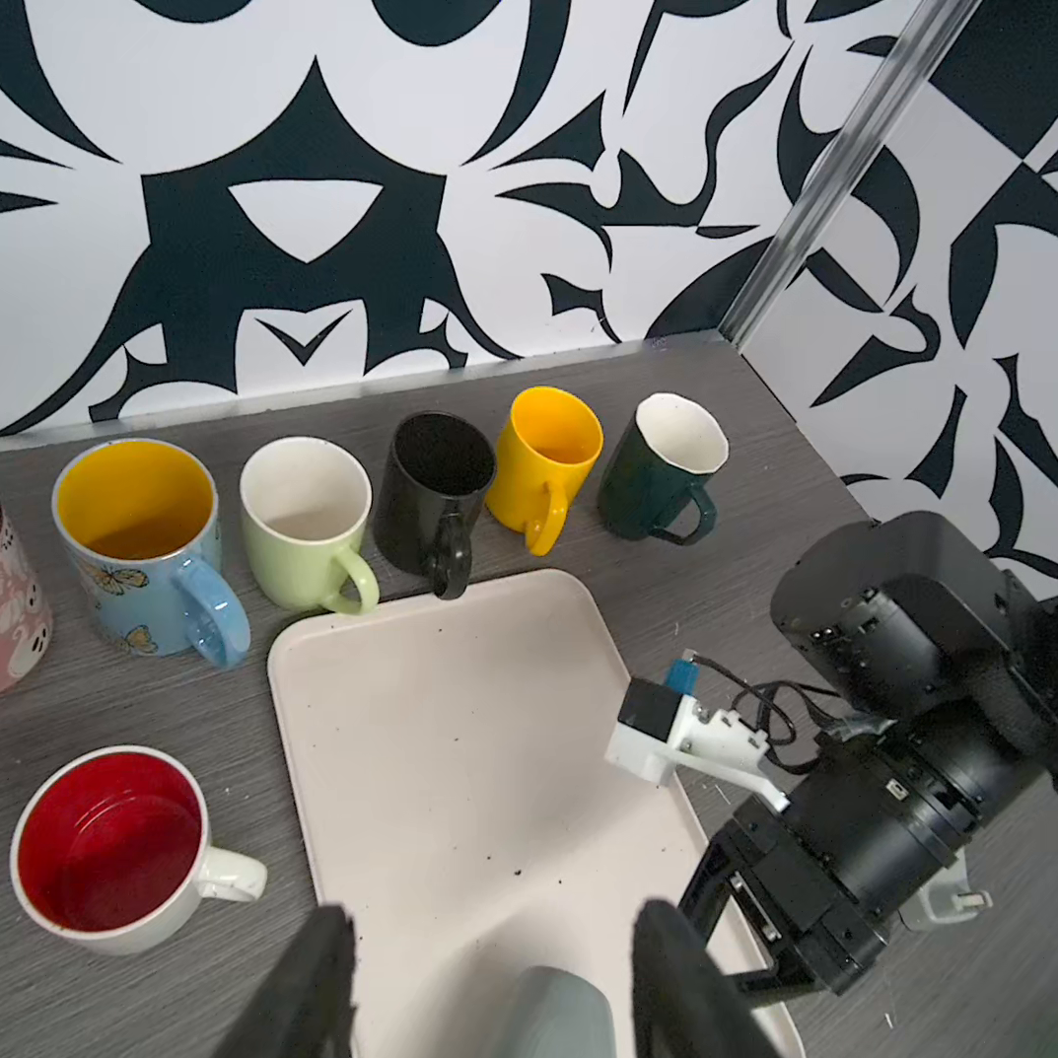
Prompt: In terms of the image's left and right, which way does the black mug near x=420, y=515 go to reach the handle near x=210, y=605?
Response: Left.

Prompt: Which side of the yellow mug near x=552, y=421 is the handle on in the image, left or right?
Response: Left.

Prompt: Is the width of the yellow mug near x=552, y=421 under 3.2 centimeters? (Y/N)
Response: N.

Prompt: Seen from the camera, does the handle appear farther or closer than the yellow mug near x=552, y=421?
Response: Closer.

Prompt: In the image, to move the handle to the yellow mug near x=552, y=421, is the direction down or up?
Response: Up.

